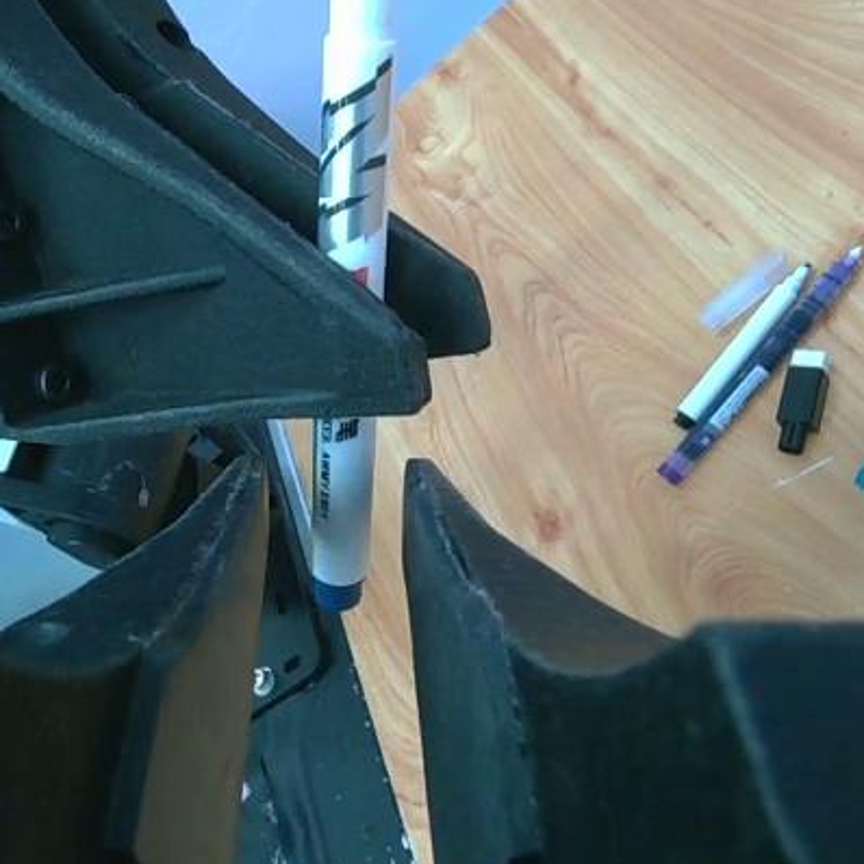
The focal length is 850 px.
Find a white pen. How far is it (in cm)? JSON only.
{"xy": [778, 300], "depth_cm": 34.3}
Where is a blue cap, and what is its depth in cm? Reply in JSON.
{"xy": [335, 598], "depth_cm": 14.4}
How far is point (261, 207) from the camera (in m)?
0.128
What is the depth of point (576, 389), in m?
0.393
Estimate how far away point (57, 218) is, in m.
0.144
